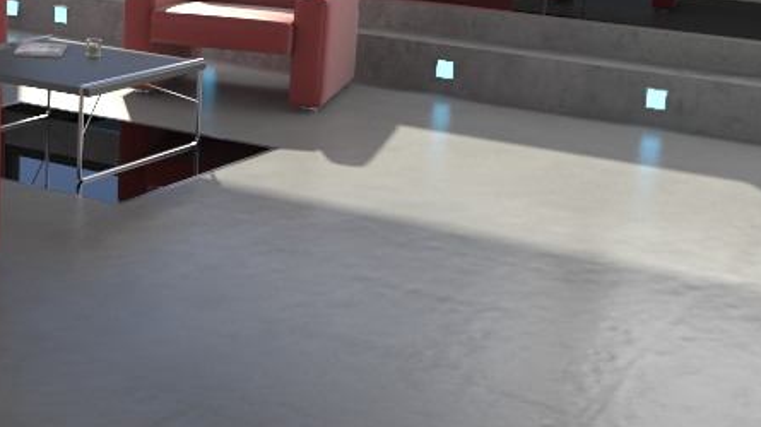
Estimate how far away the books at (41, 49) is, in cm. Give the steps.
Edges: (16, 46), (66, 49)
Real size ≈ 25.2 cm
Size in pixels = √((66 − 16)² + (49 − 46)²) = 50 px
Focal length ≈ 1520 px
Distance = focal length × real size ÷ size in pixels = 1520 × 25.2 ÷ 50 = 766.1 cm
